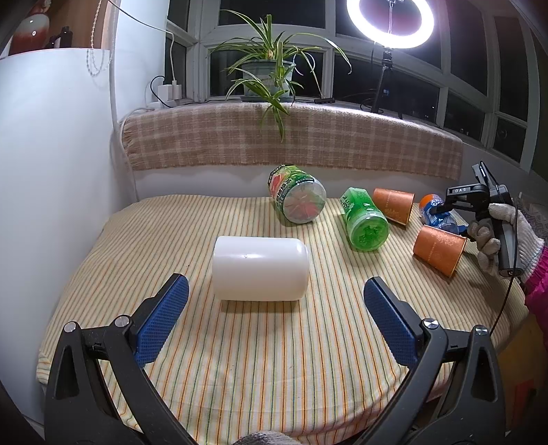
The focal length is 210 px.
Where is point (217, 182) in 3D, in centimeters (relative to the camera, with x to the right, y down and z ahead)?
(-12.9, -9.1, 47.2)

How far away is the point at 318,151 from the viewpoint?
1.432 ft

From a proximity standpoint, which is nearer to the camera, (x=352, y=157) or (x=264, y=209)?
(x=264, y=209)

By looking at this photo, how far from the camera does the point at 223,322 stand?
0.692 feet

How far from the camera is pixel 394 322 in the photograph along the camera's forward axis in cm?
7.1

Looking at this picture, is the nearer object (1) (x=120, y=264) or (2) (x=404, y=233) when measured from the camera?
(1) (x=120, y=264)

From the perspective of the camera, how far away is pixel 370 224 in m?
0.288

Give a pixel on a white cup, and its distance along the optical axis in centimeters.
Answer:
(260,269), 20.3 centimeters

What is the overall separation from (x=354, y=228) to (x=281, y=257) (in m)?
0.142

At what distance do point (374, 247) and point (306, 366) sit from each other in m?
0.211

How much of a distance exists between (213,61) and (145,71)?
66.7 cm

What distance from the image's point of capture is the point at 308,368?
16.9 centimetres

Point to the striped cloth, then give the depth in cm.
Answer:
[239,361], 17.3 cm

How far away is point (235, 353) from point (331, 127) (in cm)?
42.9

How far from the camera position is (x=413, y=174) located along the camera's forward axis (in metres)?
0.472

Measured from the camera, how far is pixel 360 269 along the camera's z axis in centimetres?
28.2

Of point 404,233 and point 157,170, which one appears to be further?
point 157,170

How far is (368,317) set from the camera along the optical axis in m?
0.216

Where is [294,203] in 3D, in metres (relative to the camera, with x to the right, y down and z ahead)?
(0.033, -0.031, 0.342)
